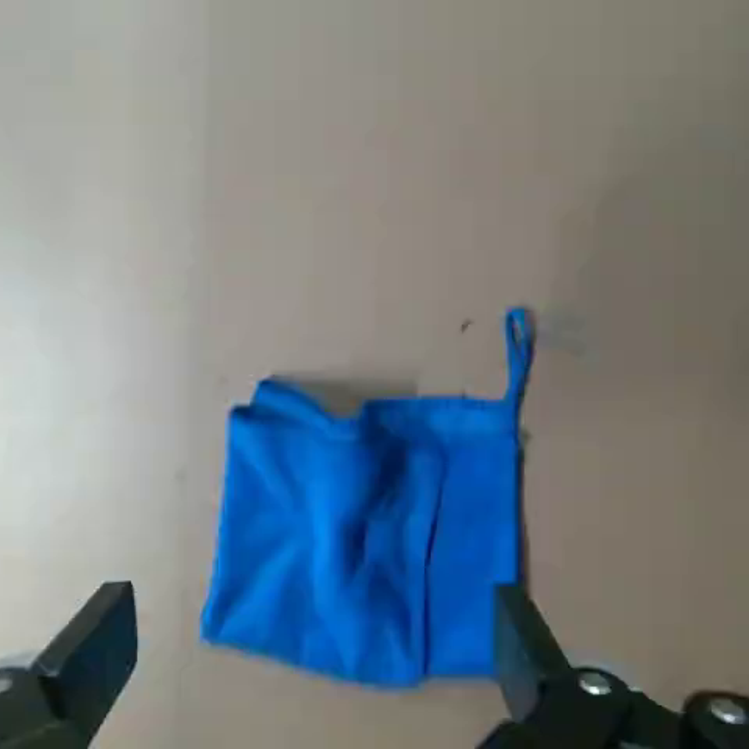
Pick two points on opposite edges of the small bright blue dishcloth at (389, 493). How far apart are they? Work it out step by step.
Actual size: about 14.2 cm
Endpoints: (225, 484), (518, 501)
Apparent size = sqrt((518 - 225)^2 + (501 - 484)^2) = 293 px
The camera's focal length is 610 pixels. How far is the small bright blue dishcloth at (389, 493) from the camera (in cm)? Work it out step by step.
Depth = focal length * actual size / apparent size = 610 * 14.2 / 293 = 29.6 cm
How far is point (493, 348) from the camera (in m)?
0.281
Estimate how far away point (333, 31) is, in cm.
26.0
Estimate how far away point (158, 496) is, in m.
0.312
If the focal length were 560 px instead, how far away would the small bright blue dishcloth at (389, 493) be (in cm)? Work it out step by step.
Depth = focal length * actual size / apparent size = 560 * 14.2 / 293 = 27.1 cm
